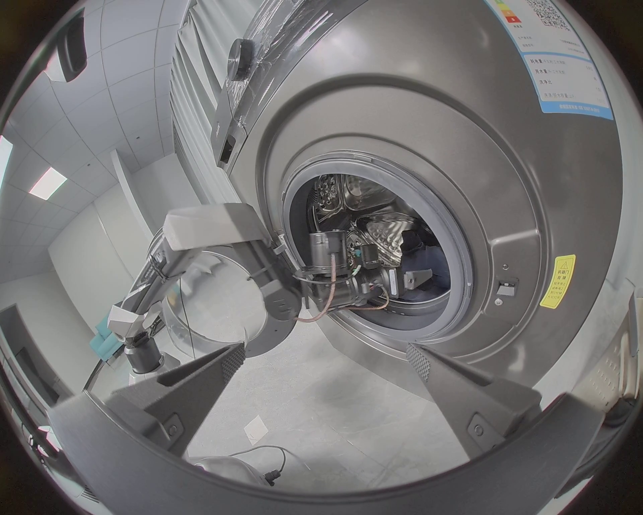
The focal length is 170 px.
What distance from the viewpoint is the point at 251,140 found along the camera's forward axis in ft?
0.752

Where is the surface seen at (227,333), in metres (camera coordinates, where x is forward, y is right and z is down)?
(0.457, -0.285, 0.231)

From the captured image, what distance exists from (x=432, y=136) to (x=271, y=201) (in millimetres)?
292

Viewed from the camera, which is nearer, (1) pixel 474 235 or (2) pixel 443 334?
(1) pixel 474 235

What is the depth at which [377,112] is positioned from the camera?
0.363 ft

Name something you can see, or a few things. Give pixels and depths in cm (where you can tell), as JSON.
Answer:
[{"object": "open door", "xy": [215, 316], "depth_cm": 42.5}, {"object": "cable", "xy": [283, 464]}]

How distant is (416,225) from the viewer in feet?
1.515

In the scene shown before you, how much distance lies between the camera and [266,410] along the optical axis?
20.44 inches

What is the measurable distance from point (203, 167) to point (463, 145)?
230.0cm

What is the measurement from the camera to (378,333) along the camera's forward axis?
0.321m

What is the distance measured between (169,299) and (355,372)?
25.10 inches

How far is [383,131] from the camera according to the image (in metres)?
0.120

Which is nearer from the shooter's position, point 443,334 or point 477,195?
point 477,195

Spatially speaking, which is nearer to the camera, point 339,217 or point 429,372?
point 429,372

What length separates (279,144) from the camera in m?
0.212

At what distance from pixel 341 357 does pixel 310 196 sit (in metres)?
0.604

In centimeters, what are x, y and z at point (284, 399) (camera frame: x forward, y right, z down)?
(54.3, -14.6, 54.7)

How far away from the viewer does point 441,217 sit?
12.7 cm
